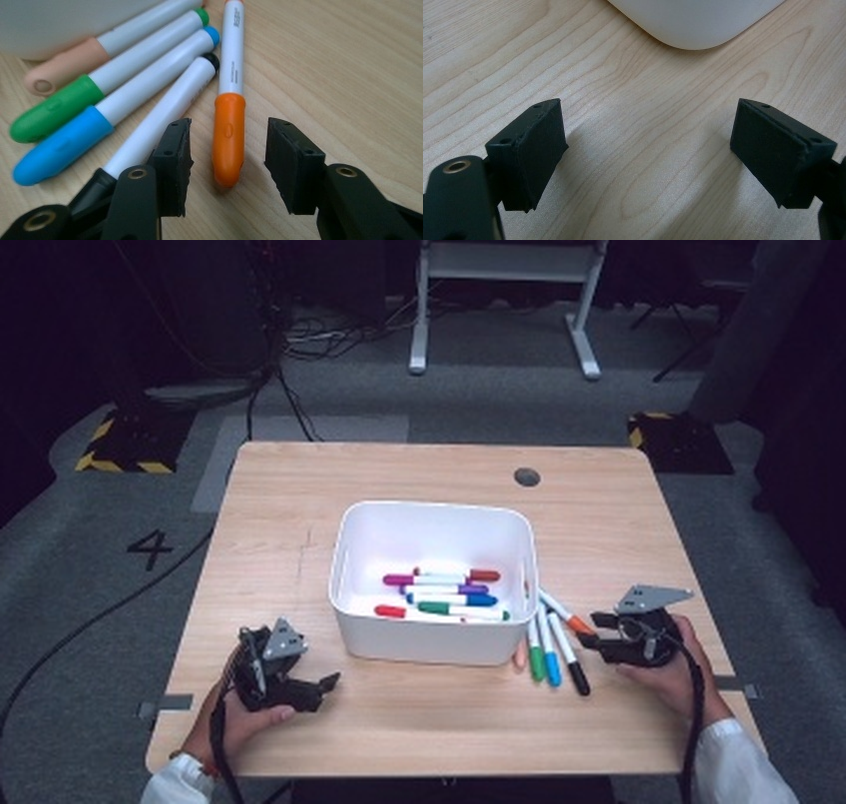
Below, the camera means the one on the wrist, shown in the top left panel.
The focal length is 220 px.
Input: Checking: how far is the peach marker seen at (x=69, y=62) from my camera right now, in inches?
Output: 4.9 inches
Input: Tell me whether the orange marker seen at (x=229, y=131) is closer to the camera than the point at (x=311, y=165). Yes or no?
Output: no
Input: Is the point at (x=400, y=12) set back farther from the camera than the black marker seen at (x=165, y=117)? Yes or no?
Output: yes
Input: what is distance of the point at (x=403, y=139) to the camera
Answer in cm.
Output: 12.5 centimeters
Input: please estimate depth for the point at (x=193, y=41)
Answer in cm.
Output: 13.5 centimeters
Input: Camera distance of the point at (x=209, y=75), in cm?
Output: 12.8 centimeters
